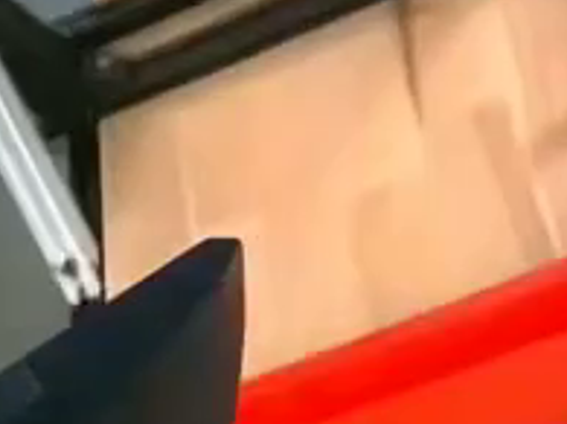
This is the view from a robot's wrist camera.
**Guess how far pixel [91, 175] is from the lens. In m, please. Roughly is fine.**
Looks like 0.55 meters.

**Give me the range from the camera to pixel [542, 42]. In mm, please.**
Pixel [542, 42] sits about 452 millimeters away.

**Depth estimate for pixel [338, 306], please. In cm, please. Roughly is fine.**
45 centimeters or so.

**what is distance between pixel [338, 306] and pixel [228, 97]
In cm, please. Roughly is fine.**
Roughly 15 centimeters in a straight line.

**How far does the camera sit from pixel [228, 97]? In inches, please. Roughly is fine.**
I'd estimate 21 inches.

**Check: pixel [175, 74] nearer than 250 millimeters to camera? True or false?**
false

